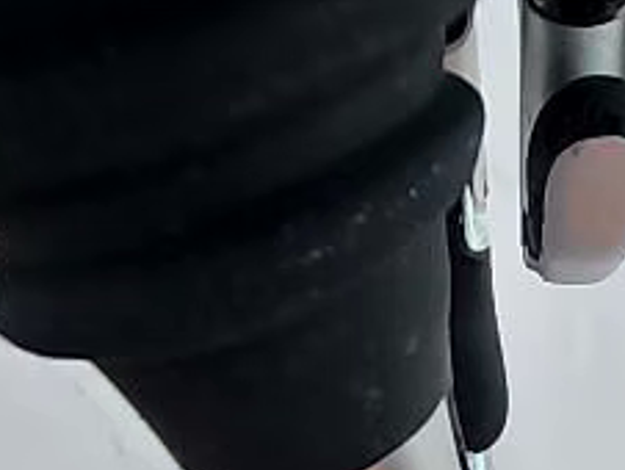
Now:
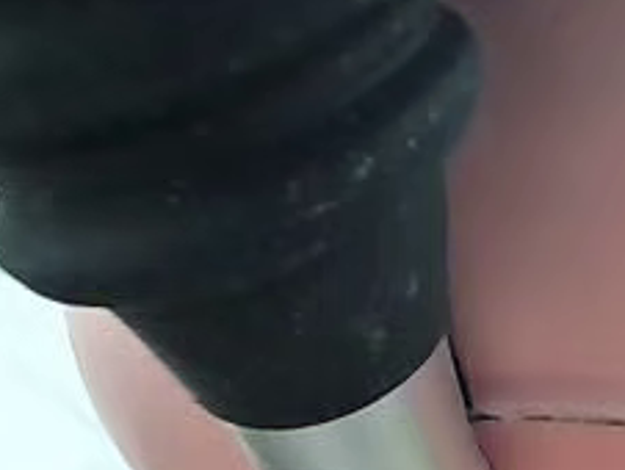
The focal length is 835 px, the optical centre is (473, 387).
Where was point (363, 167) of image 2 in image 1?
on the gripper
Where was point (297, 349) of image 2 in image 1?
on the gripper
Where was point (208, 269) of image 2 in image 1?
on the gripper
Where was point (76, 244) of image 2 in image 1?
on the gripper
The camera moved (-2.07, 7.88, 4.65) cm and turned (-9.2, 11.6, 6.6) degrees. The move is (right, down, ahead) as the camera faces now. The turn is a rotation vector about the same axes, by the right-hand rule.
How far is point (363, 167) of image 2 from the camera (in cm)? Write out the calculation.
Same point in image 1: it moves with the camera, so can't triangulate
Estimated depth ≈ 6.1 cm
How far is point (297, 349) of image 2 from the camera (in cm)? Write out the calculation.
Same point in image 1: it moves with the camera, so can't triangulate
Estimated depth ≈ 7.1 cm
